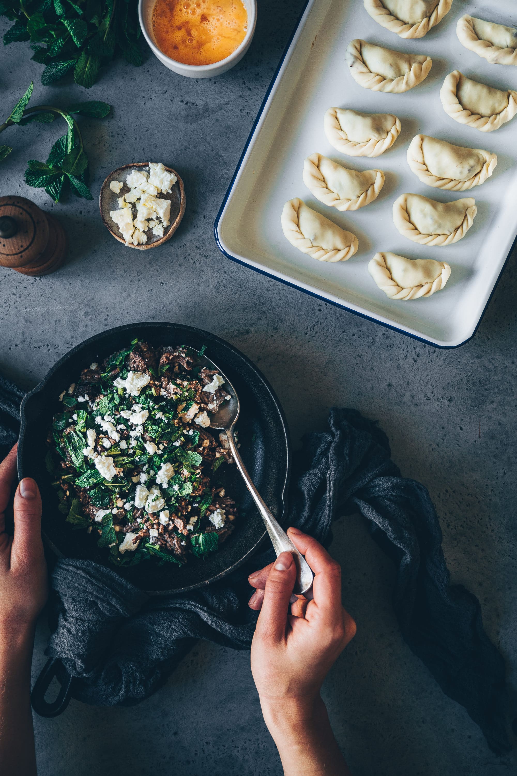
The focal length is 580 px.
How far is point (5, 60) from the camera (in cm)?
61.3
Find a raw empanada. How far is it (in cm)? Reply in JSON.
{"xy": [385, 67], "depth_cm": 55.2}
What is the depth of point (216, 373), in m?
0.568
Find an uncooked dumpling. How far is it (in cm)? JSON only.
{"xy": [449, 164], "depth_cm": 55.3}
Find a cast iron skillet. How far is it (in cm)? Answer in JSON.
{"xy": [253, 451], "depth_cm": 60.2}
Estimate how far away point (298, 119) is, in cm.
57.8
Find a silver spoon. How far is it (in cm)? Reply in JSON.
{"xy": [271, 524], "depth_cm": 51.2}
